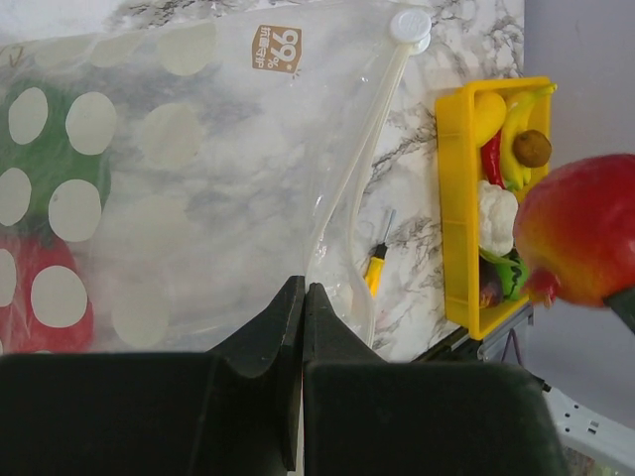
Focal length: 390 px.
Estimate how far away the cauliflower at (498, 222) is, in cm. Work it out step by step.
Real span ≈ 10.0 cm
Edges: (498, 185), (498, 255)
Span in pixels = 255 − 185 = 70 px
Distance from the camera = focal length × real span ÷ span in pixels = 390 × 10.0 ÷ 70 = 55.7 cm
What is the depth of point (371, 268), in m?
0.49
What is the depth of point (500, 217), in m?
0.54
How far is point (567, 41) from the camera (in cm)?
65.4
